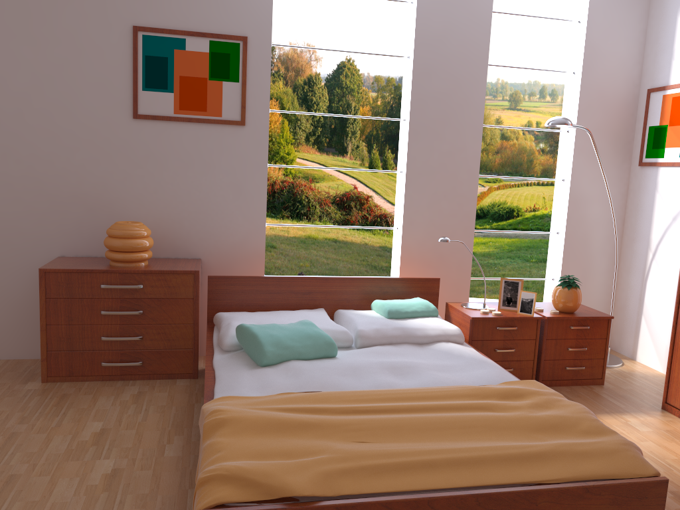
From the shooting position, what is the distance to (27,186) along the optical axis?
3362mm

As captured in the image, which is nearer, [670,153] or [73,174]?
[73,174]

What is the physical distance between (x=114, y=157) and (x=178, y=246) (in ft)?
2.07

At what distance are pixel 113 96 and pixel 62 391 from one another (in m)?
1.66

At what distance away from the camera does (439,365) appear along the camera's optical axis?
281cm

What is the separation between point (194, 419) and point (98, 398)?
1.88 feet

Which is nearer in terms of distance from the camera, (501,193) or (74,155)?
(74,155)

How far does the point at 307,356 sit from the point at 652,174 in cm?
275

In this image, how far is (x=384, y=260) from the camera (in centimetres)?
603

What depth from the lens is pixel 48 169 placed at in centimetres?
337

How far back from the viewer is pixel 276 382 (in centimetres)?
245

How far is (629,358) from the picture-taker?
13.5 ft

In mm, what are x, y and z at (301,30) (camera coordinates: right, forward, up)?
(-367, 5559, 2122)

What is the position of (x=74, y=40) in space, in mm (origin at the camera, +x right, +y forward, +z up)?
(-1487, 3301, 1200)

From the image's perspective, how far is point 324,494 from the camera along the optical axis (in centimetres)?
164

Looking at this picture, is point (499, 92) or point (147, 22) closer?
point (147, 22)

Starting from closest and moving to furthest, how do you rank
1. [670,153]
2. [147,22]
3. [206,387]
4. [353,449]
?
[353,449] → [206,387] → [147,22] → [670,153]

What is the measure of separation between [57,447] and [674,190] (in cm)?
376

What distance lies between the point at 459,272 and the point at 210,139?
1.85m

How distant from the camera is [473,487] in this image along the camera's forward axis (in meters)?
1.75

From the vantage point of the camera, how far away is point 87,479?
87.6 inches

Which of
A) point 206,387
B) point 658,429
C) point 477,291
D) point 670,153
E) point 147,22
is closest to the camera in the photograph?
point 206,387

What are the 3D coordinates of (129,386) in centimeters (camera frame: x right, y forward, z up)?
(-113, 316, -70)
